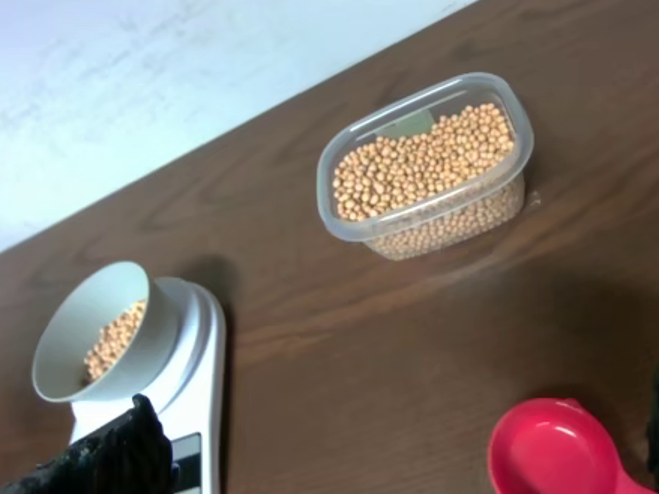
How far forward until the jaws are level with the scale located at <183, 392>, in millimetres? Format: JSON Answer: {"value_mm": 238}
What is the remaining forward travel for the fingers to reach the scoop located at <565, 485>, in millimetres? Format: JSON Answer: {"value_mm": 108}
Relative to the gripper's current aim, how far over and up or down is the scoop located at <565, 485>, in millimetres? Format: JSON Use signs: + is left and down. Answer: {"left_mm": -89, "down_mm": 140}
distance from camera to the bowl located at <120, 284>, in millimetres? Format: JSON Answer: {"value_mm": 431}
Q: lateral offset of the scale located at <183, 392> from the end effector's fingertips. Use millimetres. Format: JSON Use signs: + is left. Answer: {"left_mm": 169}
